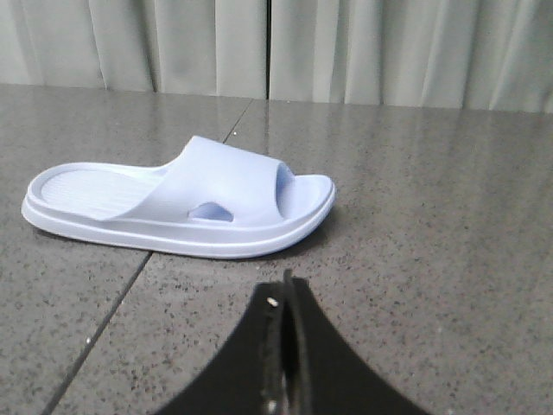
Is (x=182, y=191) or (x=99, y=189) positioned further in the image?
(x=99, y=189)

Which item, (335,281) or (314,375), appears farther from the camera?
(335,281)

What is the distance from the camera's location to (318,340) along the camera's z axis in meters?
0.08

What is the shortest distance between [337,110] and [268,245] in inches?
17.20

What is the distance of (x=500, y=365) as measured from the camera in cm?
21.8

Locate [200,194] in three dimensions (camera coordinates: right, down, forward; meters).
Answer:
(-0.050, -0.002, 0.290)

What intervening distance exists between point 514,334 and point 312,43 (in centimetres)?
55.3

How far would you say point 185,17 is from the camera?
70.1 cm

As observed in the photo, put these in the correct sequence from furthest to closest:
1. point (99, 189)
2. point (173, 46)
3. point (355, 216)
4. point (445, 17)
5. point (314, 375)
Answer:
point (173, 46) → point (445, 17) → point (355, 216) → point (99, 189) → point (314, 375)

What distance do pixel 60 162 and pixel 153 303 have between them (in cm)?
26.3

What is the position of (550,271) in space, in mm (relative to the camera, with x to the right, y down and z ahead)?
(189, 51, 292)

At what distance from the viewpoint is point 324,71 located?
69.2 centimetres

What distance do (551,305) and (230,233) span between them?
204 millimetres

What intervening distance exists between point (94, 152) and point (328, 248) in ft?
1.00

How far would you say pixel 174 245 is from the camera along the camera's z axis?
0.29 m

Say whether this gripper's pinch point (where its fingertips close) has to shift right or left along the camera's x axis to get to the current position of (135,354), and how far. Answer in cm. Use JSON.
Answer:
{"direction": "left", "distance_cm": 7.3}

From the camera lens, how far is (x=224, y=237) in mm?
289

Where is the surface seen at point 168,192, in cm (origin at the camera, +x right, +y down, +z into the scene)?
(-7.1, -0.3, 28.6)

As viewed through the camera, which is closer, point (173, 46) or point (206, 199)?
point (206, 199)

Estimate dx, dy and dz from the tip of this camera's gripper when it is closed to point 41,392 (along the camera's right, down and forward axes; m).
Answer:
(-0.110, 0.057, 0.080)

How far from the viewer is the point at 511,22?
0.63 meters

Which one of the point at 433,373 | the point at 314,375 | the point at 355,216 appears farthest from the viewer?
the point at 355,216

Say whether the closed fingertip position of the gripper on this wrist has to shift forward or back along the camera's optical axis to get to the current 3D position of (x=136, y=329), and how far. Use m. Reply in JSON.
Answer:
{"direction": "forward", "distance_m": 0.116}

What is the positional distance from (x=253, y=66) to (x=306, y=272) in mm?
514

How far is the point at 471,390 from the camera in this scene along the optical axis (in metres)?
0.20

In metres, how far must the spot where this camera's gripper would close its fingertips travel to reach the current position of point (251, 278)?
0.16

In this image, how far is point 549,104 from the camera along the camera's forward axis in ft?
2.25
